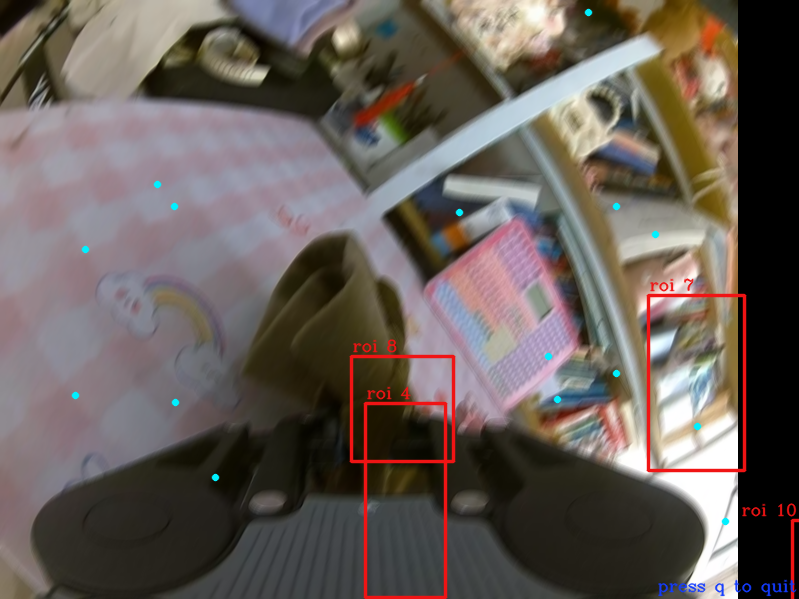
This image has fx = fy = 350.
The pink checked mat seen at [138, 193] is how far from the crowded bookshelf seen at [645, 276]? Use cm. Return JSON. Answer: {"value_cm": 71.2}
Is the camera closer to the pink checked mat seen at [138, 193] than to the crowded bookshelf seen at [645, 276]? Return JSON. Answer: {"value": true}
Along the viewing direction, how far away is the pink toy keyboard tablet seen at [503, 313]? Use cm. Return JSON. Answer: {"value_cm": 56.5}
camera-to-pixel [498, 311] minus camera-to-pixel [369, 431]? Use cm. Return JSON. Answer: {"value_cm": 44.3}
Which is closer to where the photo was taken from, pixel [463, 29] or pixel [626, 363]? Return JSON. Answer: {"value": "pixel [463, 29]"}
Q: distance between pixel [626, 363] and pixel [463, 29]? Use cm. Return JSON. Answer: {"value_cm": 77.2}
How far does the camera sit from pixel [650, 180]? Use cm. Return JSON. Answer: {"value_cm": 44.6}
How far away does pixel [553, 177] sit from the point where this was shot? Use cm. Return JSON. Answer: {"value_cm": 55.4}
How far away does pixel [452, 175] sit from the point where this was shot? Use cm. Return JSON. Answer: {"value_cm": 49.1}
